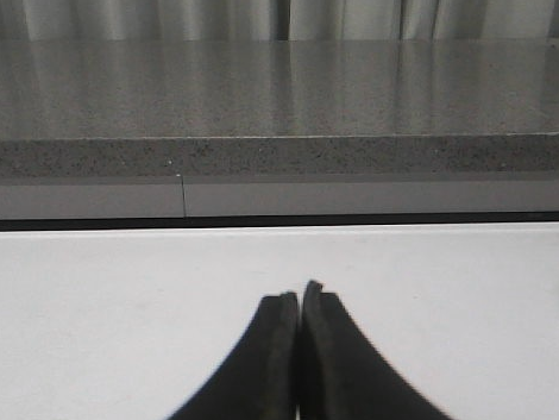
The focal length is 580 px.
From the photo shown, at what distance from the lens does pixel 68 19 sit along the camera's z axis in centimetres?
112.8

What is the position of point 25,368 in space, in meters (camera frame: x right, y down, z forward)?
(-0.169, 0.105, 0.399)

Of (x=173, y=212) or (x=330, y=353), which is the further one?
(x=173, y=212)

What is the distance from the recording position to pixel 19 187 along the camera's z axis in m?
0.574

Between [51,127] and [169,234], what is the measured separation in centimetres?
15.7

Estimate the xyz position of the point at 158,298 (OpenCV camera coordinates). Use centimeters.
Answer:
(-9.7, 7.1, 47.4)

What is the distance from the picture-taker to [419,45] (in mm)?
1038

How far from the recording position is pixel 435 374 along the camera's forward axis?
38.5cm

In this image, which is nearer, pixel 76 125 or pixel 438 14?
pixel 76 125

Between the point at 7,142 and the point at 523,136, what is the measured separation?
0.480 m

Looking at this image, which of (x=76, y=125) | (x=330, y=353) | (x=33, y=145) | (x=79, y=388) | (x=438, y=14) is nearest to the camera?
(x=330, y=353)

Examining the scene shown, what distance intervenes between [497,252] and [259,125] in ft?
0.845

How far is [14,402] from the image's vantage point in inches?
14.58

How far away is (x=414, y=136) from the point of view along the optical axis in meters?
0.544

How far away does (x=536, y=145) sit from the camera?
0.546 m

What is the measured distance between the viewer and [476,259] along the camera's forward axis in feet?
1.706

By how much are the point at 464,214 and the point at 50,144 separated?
1.343 ft

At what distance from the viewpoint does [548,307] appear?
0.451m

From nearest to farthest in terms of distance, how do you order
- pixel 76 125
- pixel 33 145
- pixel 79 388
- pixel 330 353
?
pixel 330 353
pixel 79 388
pixel 33 145
pixel 76 125

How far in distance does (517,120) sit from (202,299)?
0.360 metres

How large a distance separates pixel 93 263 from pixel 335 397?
47.9 cm

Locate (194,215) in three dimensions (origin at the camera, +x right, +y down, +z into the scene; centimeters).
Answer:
(-8.6, 0.6, 59.3)

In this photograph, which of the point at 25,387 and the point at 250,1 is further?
the point at 250,1
